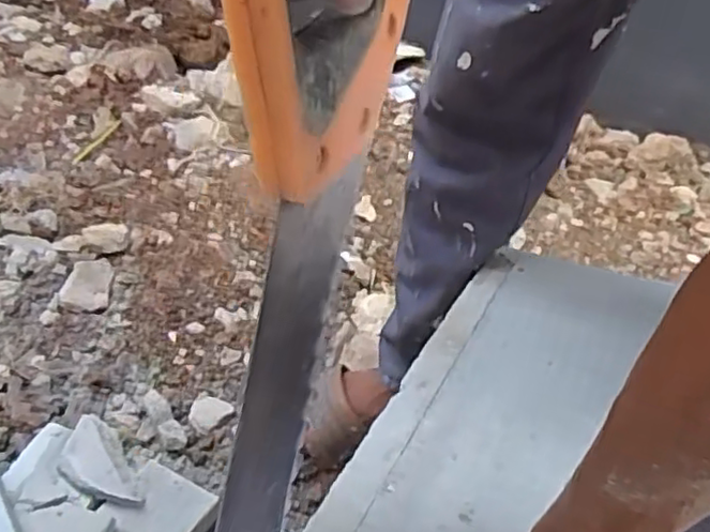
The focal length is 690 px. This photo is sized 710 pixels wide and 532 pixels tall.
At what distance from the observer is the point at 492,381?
1.699 feet

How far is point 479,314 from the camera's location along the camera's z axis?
586 mm

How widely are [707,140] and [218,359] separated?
0.939 meters

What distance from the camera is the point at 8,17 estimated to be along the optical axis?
1.453m

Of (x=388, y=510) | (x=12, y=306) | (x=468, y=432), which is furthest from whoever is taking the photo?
(x=12, y=306)

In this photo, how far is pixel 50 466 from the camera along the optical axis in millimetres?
719

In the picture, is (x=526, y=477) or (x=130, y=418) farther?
(x=130, y=418)

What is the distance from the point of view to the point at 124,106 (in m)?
1.294

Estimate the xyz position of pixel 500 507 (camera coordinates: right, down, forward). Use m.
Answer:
(0.092, 0.153, 0.425)

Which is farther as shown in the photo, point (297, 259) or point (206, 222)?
point (206, 222)

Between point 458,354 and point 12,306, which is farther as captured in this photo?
point 12,306

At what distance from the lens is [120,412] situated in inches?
33.57

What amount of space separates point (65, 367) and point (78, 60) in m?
0.740

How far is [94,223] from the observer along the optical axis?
1.081 meters

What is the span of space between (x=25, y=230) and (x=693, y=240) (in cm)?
102.2

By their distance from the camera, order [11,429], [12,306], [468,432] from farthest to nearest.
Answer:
[12,306] > [11,429] > [468,432]

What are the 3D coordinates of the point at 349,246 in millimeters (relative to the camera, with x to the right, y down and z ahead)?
(-8, -28, 1101)

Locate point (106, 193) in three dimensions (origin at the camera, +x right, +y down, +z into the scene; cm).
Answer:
(-41.0, -11.7, 115.7)

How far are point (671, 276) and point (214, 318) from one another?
0.666m

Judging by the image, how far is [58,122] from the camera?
1.258m

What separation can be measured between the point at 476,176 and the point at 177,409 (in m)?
0.486

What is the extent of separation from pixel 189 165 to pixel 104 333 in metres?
0.390

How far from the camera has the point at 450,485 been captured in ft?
1.453
